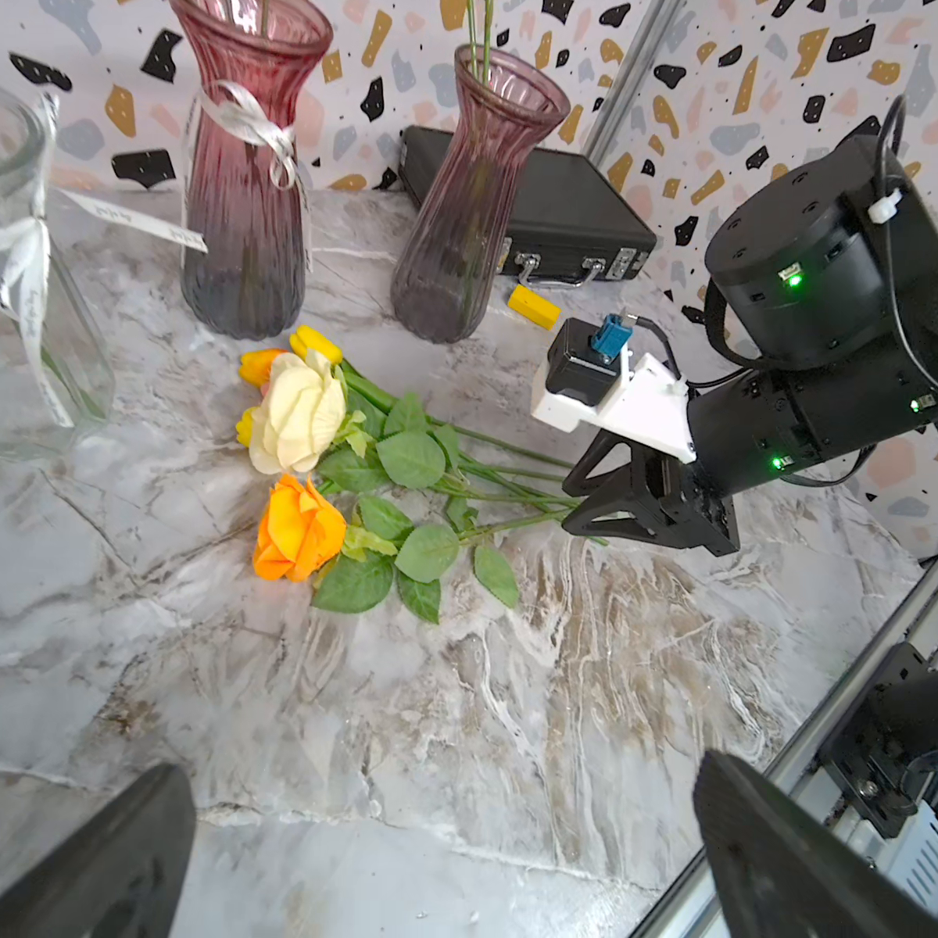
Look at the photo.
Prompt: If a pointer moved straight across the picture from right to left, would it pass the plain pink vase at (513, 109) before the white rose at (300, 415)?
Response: yes

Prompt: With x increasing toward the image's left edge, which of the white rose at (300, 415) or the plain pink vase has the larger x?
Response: the white rose

